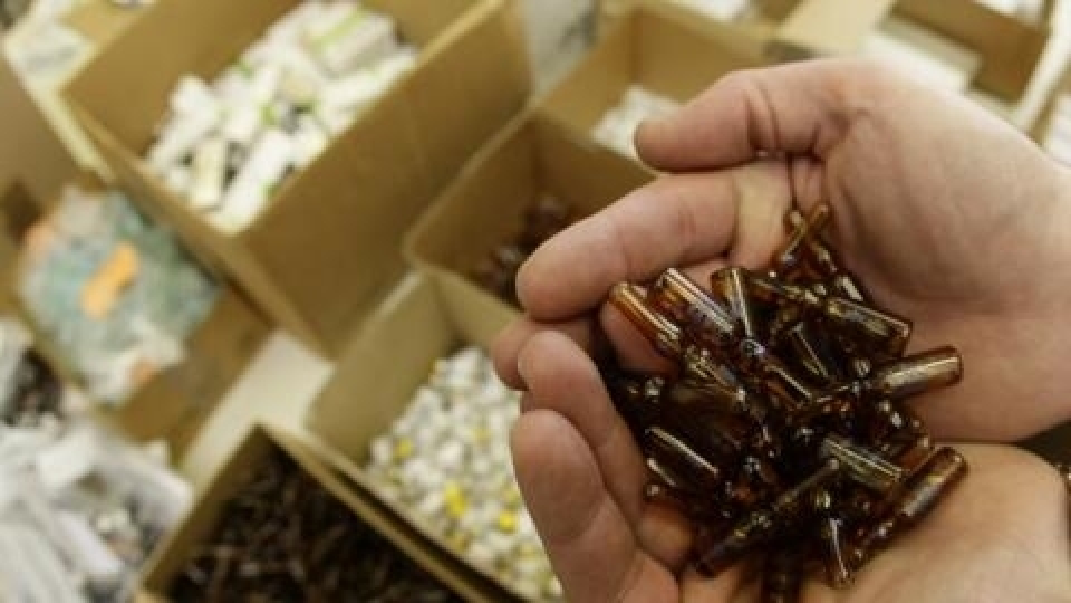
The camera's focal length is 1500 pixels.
whats closer to the camera point 967,52 or point 744,199
Use a full sentence. Answer: The nearer to the camera, of point 967,52 and point 744,199, is point 744,199.
Is the amber glass ampoule @ 840,313 at less than 20 centimetres from the camera? Write 1 for yes and 0 for no. Answer: 0
how far away is point 543,300 from the camera in this shot
Use a full sentence. Answer: The z-distance from the camera to point 543,300 is 32.7 centimetres.
Report the depth value at point 547,298. Use a full sentence. Answer: Relative to the camera, point 547,298 sits at a depth of 32.7 centimetres.
Give an estimate of the distance between the amber glass ampoule @ 840,313 and point 967,52. Use a full sentence. Answer: The distance separating the amber glass ampoule @ 840,313 and point 967,52 is roughly 16.2 centimetres.
